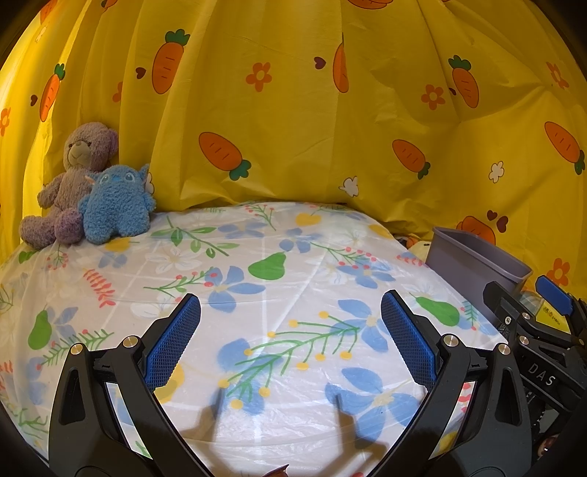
- Give me the depth of the surface at [328, 345]. In inches, please. Just the number.
= 9.0
- Give me the depth of the surface at [418, 211]. In inches, please. Just the number.
= 26.7
- Give me the depth of the surface at [449, 229]. In inches, please. Just the number.
= 16.8
- Give me the depth of the surface at [294, 407]. In inches, please. Just the number.
= 6.2
- Give me the depth of the surface at [185, 192]. In inches, please. Just the number.
= 18.9
